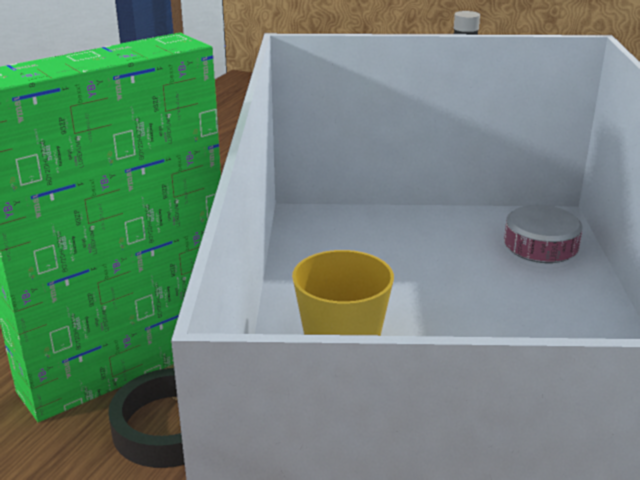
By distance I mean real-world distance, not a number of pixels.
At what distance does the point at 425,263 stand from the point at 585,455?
0.471 m

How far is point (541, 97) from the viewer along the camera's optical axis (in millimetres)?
986

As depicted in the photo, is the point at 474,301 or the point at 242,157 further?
the point at 474,301

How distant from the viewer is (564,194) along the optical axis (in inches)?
41.22

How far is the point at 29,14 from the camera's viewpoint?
511.1 centimetres

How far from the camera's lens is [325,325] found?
72.3 centimetres

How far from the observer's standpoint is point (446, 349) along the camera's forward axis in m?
0.438

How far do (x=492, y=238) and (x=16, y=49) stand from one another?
13.319 feet

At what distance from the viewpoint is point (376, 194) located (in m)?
1.053

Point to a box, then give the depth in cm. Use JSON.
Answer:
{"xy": [101, 212], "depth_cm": 66.5}

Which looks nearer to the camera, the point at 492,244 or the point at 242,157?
the point at 242,157

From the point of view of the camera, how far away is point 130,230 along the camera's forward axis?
2.259 feet

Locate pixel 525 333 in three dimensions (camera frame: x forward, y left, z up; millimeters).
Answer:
(815, -202, -92)

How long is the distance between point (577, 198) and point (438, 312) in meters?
0.314

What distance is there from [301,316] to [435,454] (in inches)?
11.38

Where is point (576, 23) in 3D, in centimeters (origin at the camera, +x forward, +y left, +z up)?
(125.9, -38.9, 32.8)

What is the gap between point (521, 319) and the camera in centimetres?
83.6

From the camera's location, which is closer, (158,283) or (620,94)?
(158,283)
